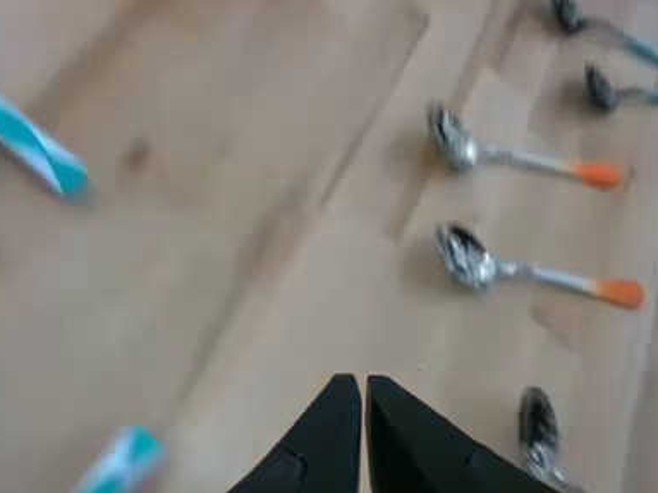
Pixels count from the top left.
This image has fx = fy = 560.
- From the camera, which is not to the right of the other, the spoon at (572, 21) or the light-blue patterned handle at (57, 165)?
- The light-blue patterned handle
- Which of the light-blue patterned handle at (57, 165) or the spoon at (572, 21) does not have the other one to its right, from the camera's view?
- The spoon
